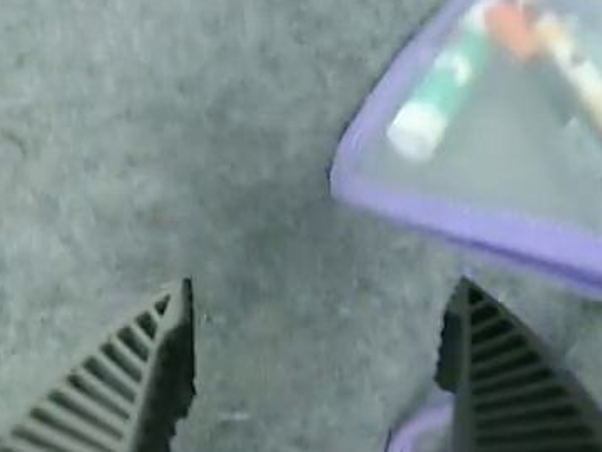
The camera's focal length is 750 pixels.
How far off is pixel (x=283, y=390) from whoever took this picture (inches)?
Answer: 11.1
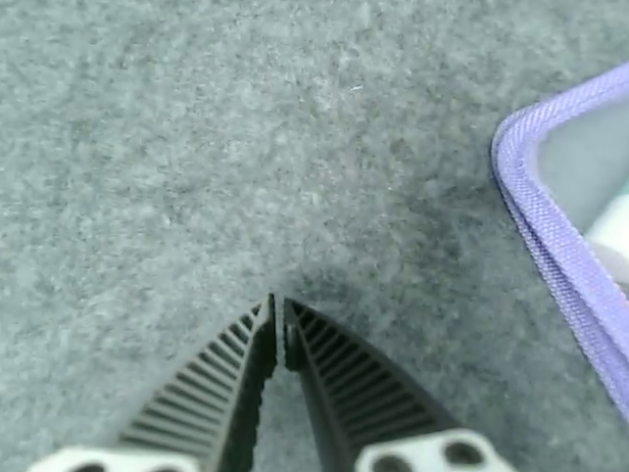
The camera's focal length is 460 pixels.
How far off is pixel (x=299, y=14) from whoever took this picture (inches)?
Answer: 7.2
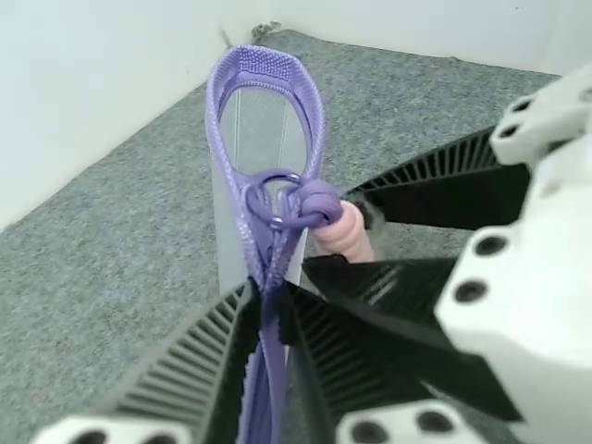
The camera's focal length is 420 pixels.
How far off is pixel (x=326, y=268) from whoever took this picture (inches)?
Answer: 4.9
